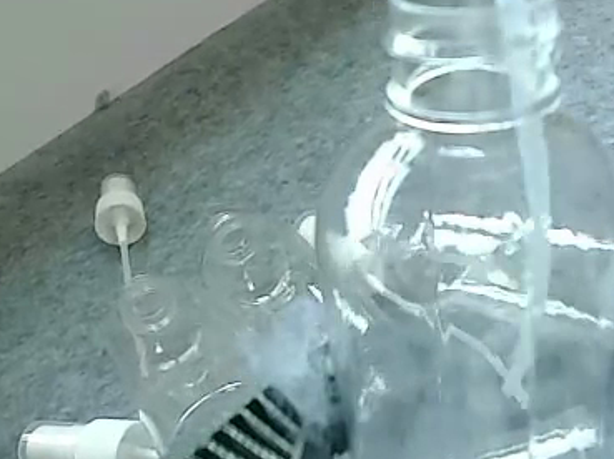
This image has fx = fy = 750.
what's the real distance the point at (x=192, y=223) to the point at (x=365, y=59) approx. 14.6 cm
How far is the point at (x=365, y=59) from where the picture was taken? approx. 43.2 cm
What's the z-distance of the point at (x=253, y=123) from the camera? approx. 42.0 cm
What's the range from the camera to the point at (x=192, y=223)? approx. 36.6 cm
what depth is the point at (x=277, y=97) at approx. 43.3 cm
